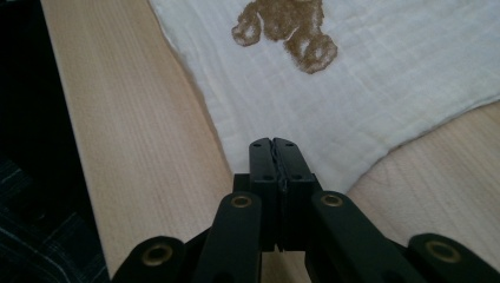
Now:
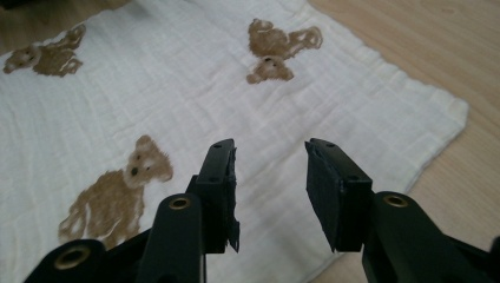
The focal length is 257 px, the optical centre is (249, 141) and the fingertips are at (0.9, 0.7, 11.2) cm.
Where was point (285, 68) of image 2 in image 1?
out of view
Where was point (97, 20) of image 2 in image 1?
out of view
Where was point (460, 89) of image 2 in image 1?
out of view
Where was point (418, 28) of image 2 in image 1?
out of view
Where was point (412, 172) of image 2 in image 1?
out of view
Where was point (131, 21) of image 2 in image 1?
out of view
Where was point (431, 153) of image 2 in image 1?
out of view
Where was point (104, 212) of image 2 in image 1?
[278, 21]
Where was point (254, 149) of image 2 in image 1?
out of view
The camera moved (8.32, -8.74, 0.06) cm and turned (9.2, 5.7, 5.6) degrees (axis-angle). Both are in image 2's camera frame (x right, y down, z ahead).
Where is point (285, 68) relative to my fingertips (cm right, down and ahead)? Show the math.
Match in image 1: out of view, so can't triangulate
Depth by eye ≈ 19.9 cm
Right of the camera = (x − centre x) × depth ÷ focal length = (285 − 249) × 19.9 ÷ 257 = 2.8 cm
Down from the camera = (y − centre y) × depth ÷ focal length = (68 − 141) × 19.9 ÷ 257 = -5.7 cm
From the fingertips = (right, down, depth) − fingertips = (2.8, -5.7, 19.9) − (0.9, 0.7, 11.2) = (1.9, -6.4, 8.7) cm
Is that point where the fingertips would close? no
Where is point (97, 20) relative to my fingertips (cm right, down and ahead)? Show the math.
Match in image 1: out of view, so can't triangulate
Depth by eye ≈ 25.6 cm
Right of the camera ≈ -15.3 cm
Down from the camera ≈ -12.2 cm
From the fingertips = (right, down, depth) − fingertips = (-15.3, -12.2, 25.6) − (0.9, 0.7, 11.2) = (-16.2, -12.9, 14.4) cm
Is that point where the fingertips would close? no
